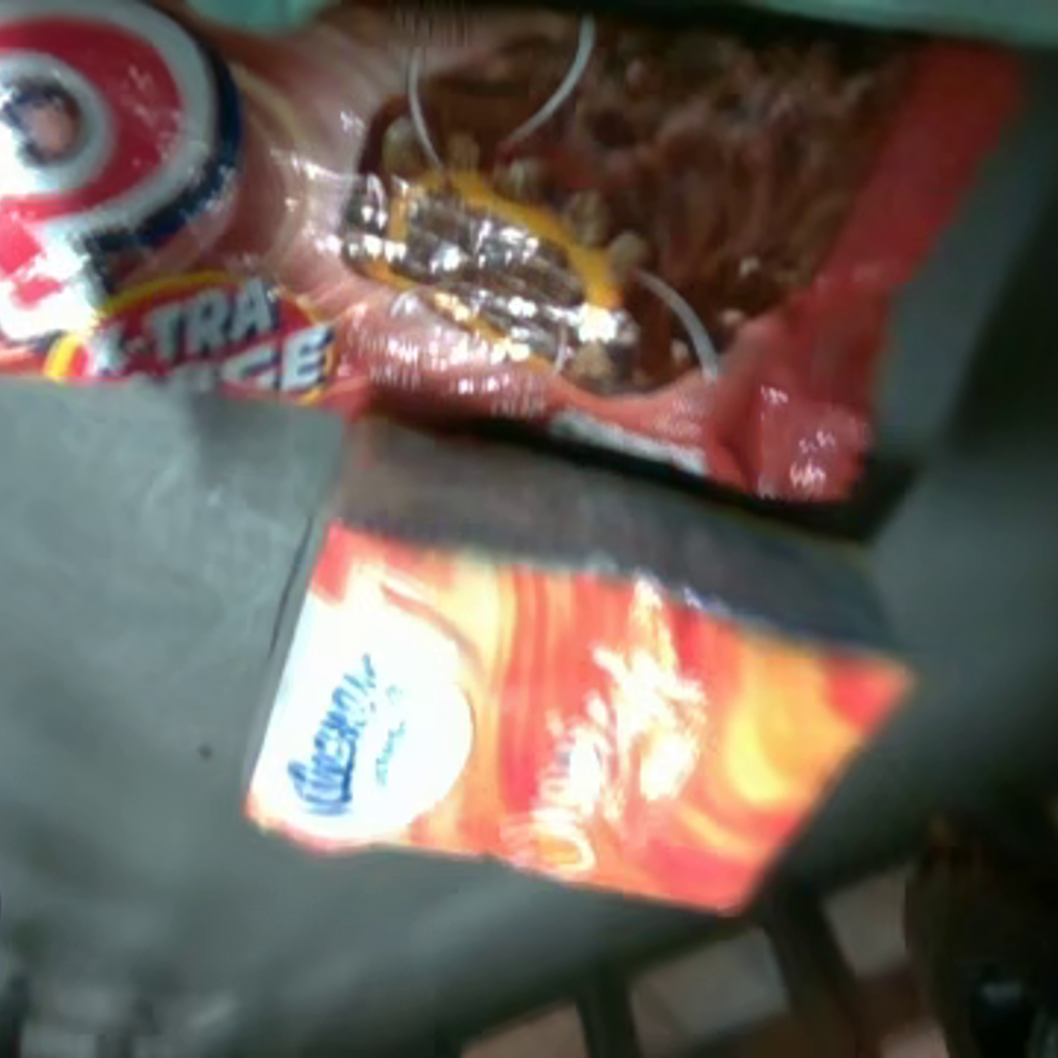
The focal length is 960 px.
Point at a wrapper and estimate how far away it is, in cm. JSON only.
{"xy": [595, 677], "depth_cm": 11.2}
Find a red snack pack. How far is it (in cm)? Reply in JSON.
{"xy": [568, 221], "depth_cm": 9.6}
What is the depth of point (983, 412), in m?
0.118
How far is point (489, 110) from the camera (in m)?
0.092
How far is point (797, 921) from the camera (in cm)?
15.4
